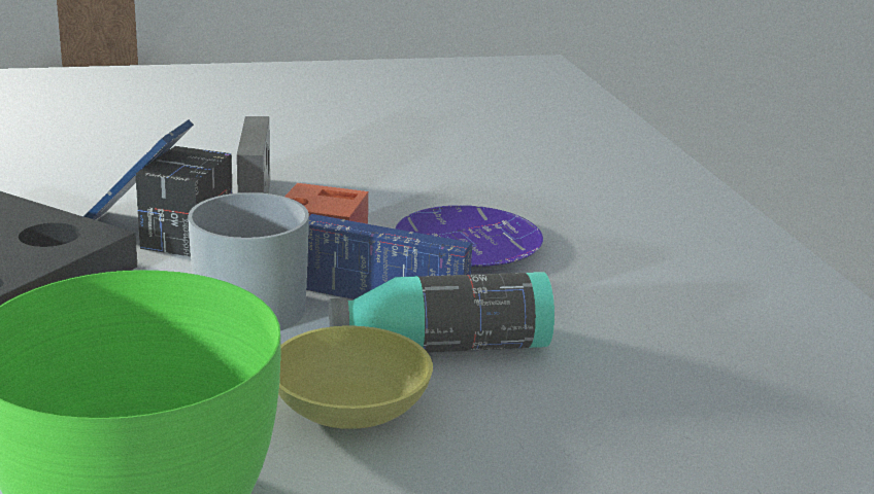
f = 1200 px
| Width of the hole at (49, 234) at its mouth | 5.1 centimetres |
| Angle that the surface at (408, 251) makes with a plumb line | 0° |
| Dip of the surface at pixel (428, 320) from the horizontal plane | 72° |
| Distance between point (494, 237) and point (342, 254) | 19.5 centimetres |
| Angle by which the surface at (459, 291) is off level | 29° |
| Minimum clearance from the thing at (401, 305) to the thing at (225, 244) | 3.9 centimetres |
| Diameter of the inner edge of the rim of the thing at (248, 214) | 8.9 centimetres |
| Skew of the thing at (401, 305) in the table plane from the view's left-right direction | 10° |
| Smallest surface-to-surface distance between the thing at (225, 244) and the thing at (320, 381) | 6.7 centimetres |
